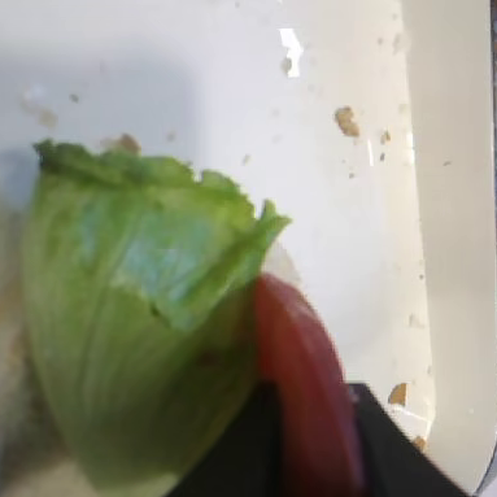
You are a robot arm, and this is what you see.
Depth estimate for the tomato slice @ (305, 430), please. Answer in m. 0.095 m
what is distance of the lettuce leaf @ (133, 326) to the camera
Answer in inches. 4.3 in
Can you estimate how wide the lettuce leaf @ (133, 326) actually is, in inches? 1.7 in
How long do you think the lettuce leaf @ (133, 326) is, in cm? 6.3 cm
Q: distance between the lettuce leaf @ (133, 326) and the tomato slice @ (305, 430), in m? 0.035 m
